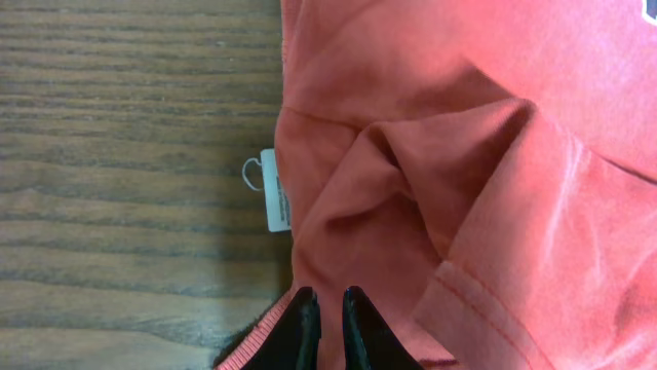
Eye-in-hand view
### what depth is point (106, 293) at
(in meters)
~0.125 meters

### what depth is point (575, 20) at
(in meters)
~0.133 meters

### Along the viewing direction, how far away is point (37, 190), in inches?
~4.9 inches

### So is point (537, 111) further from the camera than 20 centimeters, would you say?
No

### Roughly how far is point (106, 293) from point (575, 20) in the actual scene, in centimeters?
~21.3 centimeters

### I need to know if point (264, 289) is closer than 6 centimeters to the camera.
No

